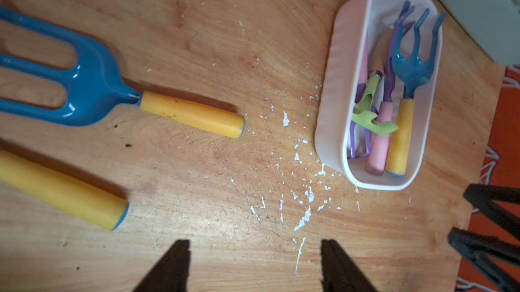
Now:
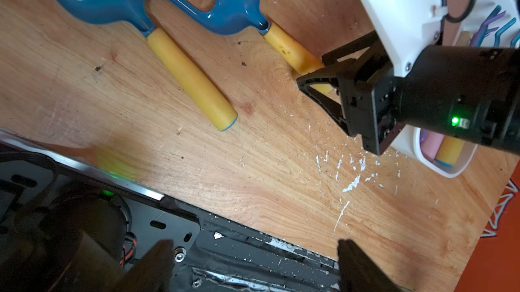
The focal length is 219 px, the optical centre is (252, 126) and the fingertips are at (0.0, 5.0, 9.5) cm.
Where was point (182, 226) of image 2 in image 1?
out of view
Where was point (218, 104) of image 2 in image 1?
[92, 204]
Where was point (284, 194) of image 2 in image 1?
[222, 259]
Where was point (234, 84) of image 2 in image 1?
[122, 170]
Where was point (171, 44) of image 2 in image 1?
[15, 161]
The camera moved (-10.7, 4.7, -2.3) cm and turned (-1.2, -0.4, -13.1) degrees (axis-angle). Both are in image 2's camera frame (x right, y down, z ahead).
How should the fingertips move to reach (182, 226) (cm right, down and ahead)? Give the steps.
Match in image 1: out of view, so can't triangulate
Depth by eye ≈ 23.0 cm
Right of the camera ≈ -7.4 cm
Down from the camera ≈ 9.9 cm
From the fingertips = (right, down, depth) − fingertips = (-7.4, 9.9, 23.0) − (0.0, 5.0, 9.5) = (-7.4, 4.9, 13.5) cm
Would closing now pinch that exact spot? no
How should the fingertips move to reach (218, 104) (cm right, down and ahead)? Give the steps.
Match in image 1: (92, 204)
Lens distortion: small
With the camera's turn undone = (92, 204) rotated by (1.2, 0.4, 13.1) degrees = (82, 161)
Disparity in x = 82 − 218 = -136 px
Pixels from centre = 82 − 252 = -170 px
Depth = (focal length × move right − pixels from centre × move ahead) ÷ disparity = (219 × (-10.7) − (-170) × (-2.3)) ÷ (-136) = (-2343.3 − 391) ÷ (-136) = -2734.3 ÷ (-136) = 20.1 cm
Right of the camera = (x − centre x) × depth ÷ focal length = (218 − 252) × 20.1 ÷ 219 = -3.1 cm
Down from the camera = (y − centre y) × depth ÷ focal length = (104 − 126) × 20.1 ÷ 219 = -2.0 cm
From the fingertips = (right, down, depth) − fingertips = (-3.1, -2.0, 20.1) − (0.0, 5.0, 9.5) = (-3.1, -7.0, 10.6) cm
Would closing now pinch that exact spot? no
